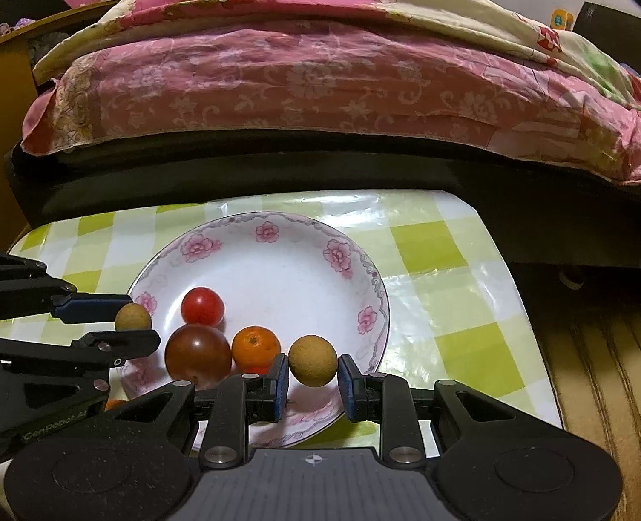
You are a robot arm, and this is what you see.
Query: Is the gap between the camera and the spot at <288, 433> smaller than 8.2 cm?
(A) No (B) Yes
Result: (A)
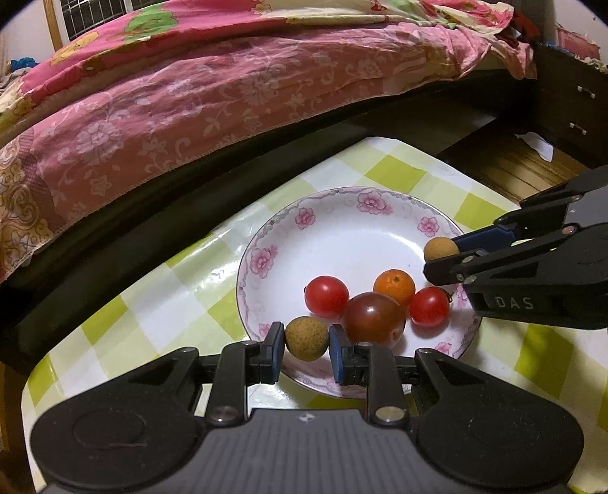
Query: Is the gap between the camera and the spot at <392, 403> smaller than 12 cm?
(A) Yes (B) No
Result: (A)
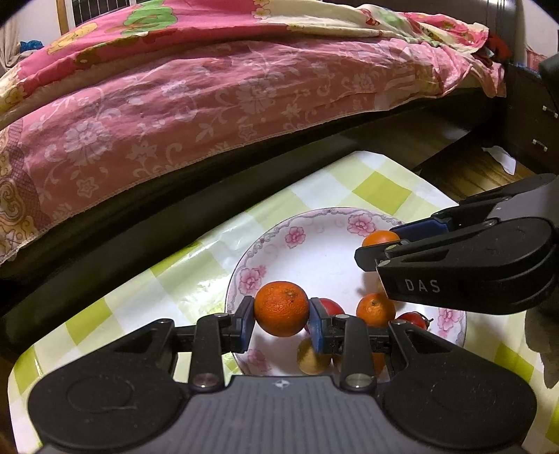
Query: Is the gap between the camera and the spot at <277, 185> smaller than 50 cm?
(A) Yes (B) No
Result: (A)
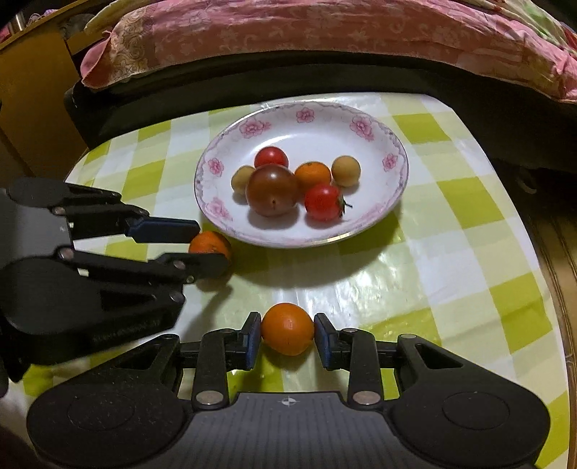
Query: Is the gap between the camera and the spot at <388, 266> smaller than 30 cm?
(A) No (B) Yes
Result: (B)
